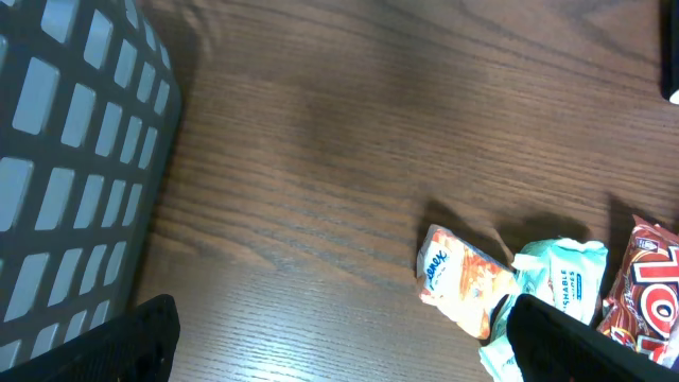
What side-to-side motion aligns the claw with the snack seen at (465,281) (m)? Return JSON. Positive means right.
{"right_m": 0.079}
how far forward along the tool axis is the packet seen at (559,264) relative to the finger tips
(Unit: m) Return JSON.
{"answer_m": 0.109}
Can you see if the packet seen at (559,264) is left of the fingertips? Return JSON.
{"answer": false}
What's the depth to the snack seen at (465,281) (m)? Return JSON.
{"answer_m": 0.220}
